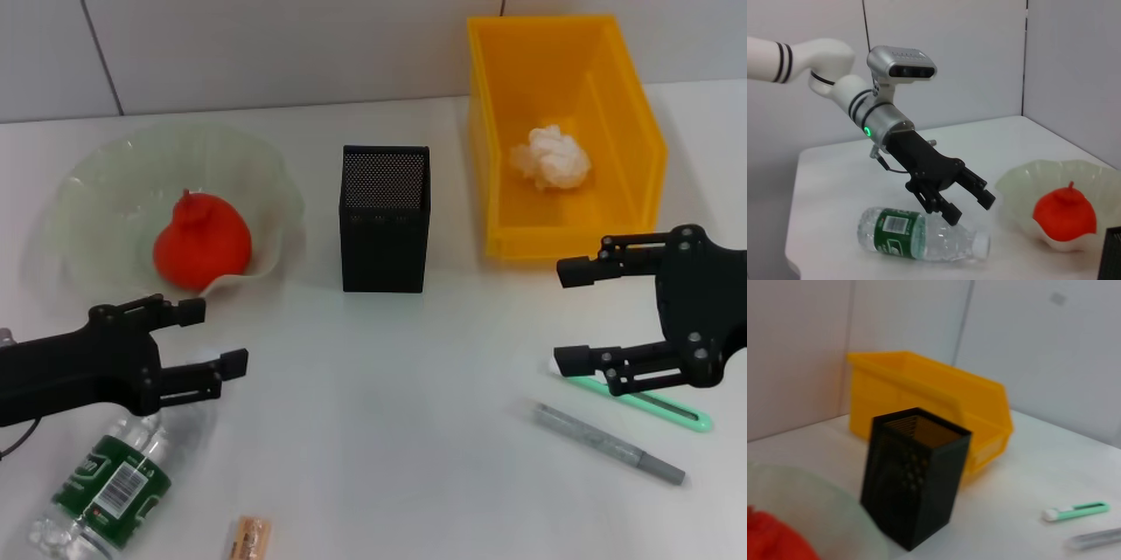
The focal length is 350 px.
**How far away from the viewer does the bottle located at (x=917, y=235) sit (millimeters)? Just the number.**
461

**How far away from the viewer does the orange located at (x=1065, y=212) sit (millimeters)? Just the number.**
475

**How far away from the viewer does point (x=963, y=47) sit (millimeters)? Just the number.**
888

**How far away from the viewer does point (x=915, y=103) sit (millimeters)? Just the number.**
914

**How far away from the viewer does point (x=790, y=106) sit (millimeters)? Just the number.**
834

**How far away from the viewer does point (x=822, y=23) sit (millimeters)? Just the number.**
786

**Given 2000mm, is point (x=876, y=29) nearer the camera than that? Answer yes or no.**
Yes

